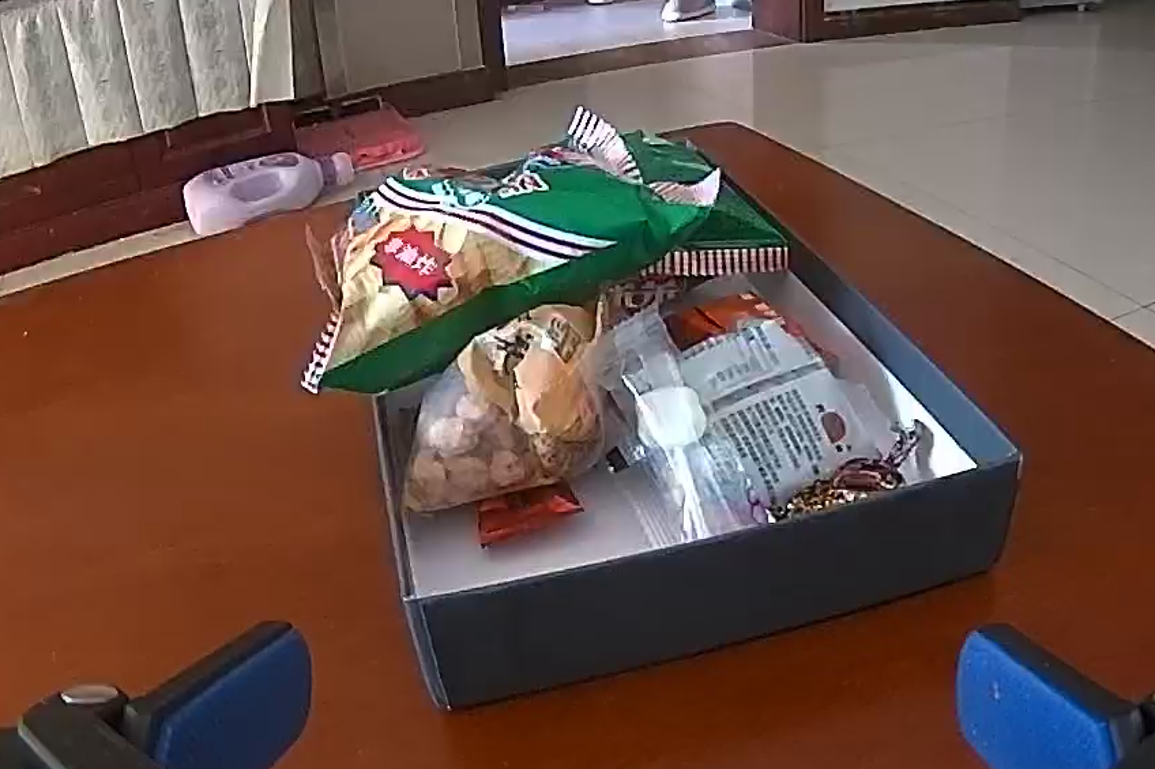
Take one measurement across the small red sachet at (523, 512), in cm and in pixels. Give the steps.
Actual size: about 3.2 cm
Opposite edges: (476, 528), (575, 495)
Size in pixels = sqrt((575 - 476)^2 + (528 - 495)^2) = 104 px
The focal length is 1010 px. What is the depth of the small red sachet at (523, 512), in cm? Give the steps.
Distance from the camera = focal length * actual size / size in pixels = 1010 * 3.2 / 104 = 31.1 cm
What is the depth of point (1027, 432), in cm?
34.2
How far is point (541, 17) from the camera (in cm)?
328.6
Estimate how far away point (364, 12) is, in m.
2.175
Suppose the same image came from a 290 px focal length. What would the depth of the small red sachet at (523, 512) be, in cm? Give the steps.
Distance from the camera = focal length * actual size / size in pixels = 290 * 3.2 / 104 = 8.9 cm
